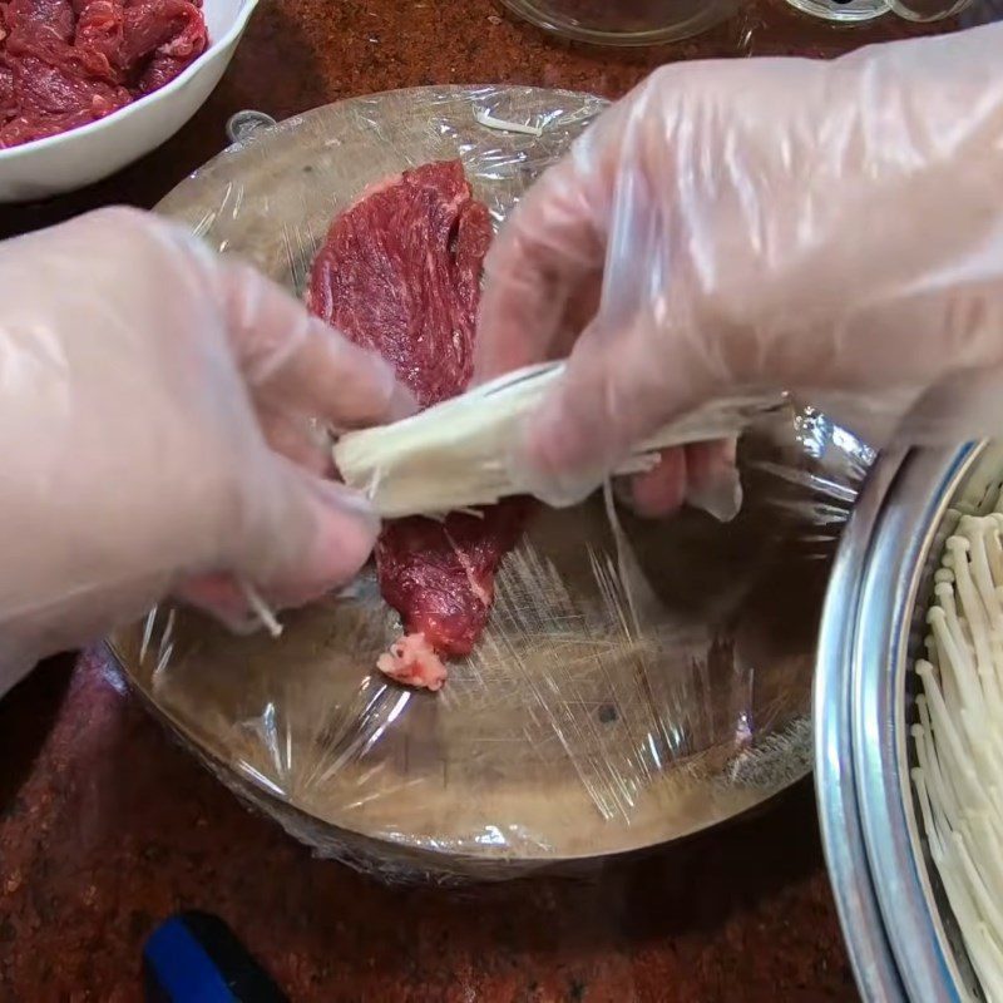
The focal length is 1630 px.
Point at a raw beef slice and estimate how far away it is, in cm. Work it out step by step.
Location: (433, 356)
Edges: (403, 176), (444, 680)
Span in pixels = sqrt((444 - 403)**2 + (680 - 176)**2) = 506 px
Physical span ~ 17.9 cm
Distance from the camera = focal length * physical span / span in pixels = 1630 * 17.9 / 506 = 57.7 cm
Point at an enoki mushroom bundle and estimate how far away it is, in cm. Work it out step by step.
Location: (485, 441)
Edges: (339, 468), (782, 400)
Span in pixels = sqrt((782 - 339)**2 + (468 - 400)**2) = 448 px
Physical span ~ 14.5 cm
Distance from the camera = focal length * physical span / span in pixels = 1630 * 14.5 / 448 = 52.8 cm
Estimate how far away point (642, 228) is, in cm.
47.5
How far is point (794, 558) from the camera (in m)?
0.569
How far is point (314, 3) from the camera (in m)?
0.715
